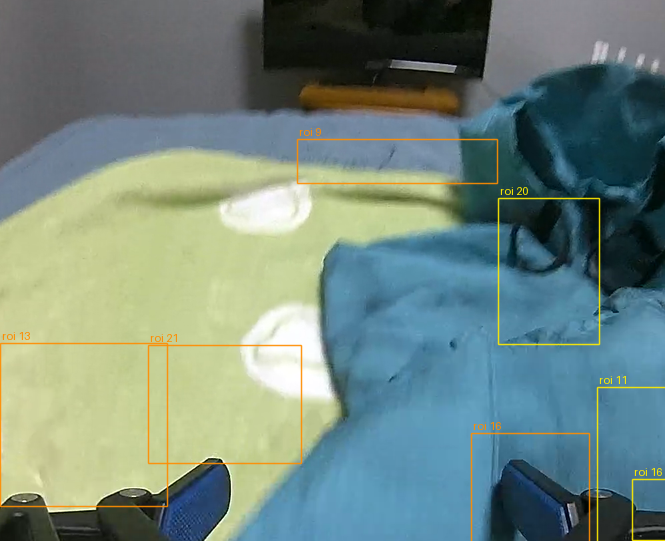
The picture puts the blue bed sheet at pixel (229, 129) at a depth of 0.826 m.
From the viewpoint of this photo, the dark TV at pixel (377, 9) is 1.575 m away.
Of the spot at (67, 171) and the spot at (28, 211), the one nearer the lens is the spot at (28, 211).
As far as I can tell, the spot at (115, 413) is 0.302 m from the camera.
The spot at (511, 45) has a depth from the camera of 1.682 m.
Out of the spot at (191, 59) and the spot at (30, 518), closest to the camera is the spot at (30, 518).
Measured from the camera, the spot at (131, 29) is 1.748 m away.
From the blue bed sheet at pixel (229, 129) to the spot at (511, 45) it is 1.356 m.
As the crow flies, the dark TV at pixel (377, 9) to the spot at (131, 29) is 0.980 m.
